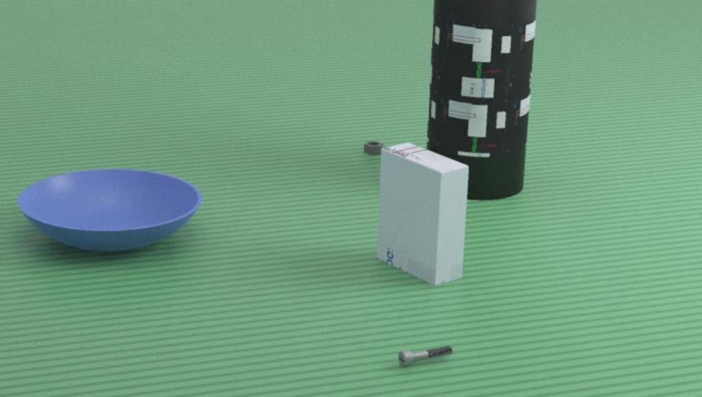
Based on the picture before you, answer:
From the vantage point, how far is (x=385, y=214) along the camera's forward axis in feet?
4.162

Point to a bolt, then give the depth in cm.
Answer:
(411, 357), 110.0 cm

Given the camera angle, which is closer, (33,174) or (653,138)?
(33,174)

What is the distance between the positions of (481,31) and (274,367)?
40.6 cm

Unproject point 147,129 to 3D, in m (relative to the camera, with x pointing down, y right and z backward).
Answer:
(-0.067, -0.196, -1.583)

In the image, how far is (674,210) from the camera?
141.5 centimetres

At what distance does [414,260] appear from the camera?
4.108 ft

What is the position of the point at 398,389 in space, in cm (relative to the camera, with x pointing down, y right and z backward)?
(12.5, 3.1, -107.4)

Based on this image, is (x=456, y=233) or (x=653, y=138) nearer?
(x=456, y=233)

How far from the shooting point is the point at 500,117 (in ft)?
4.594

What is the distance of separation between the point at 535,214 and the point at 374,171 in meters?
0.168

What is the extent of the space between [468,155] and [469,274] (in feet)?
0.573

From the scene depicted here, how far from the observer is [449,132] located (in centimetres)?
141.2

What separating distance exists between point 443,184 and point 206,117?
1.537 feet

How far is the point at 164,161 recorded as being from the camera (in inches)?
58.81

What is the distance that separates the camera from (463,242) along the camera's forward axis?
1245mm

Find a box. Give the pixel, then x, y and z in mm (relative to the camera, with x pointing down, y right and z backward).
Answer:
[422, 212], at (11, 54, -1233)

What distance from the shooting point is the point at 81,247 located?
126.6 cm

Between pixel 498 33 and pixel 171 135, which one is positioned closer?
pixel 498 33
